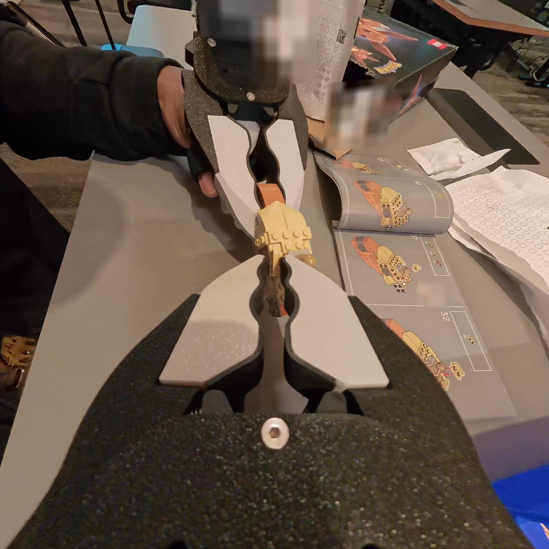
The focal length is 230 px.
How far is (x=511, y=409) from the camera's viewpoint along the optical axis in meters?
0.188

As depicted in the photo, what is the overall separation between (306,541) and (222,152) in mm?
182

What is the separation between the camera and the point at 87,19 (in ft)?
7.140

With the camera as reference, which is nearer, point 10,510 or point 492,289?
point 10,510

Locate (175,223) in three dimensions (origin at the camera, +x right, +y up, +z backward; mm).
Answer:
(-102, 53, -238)

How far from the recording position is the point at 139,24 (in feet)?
1.497

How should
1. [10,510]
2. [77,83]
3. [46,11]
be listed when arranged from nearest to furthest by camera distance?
[10,510] → [77,83] → [46,11]

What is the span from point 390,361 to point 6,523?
0.218 m

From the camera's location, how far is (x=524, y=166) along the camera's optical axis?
1.282 feet

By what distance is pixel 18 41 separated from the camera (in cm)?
21.8

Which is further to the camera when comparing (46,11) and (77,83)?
(46,11)

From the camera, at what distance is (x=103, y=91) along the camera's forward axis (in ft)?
0.702

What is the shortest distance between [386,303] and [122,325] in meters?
0.231

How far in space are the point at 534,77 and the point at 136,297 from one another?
17.334ft

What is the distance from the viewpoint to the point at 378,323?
0.273 ft

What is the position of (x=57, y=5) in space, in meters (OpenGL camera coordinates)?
(-2.114, 2.614, -2.239)

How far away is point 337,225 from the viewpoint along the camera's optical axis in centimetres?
24.5

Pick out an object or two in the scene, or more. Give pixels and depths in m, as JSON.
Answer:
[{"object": "lego box", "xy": [395, 53], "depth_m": 0.354}]
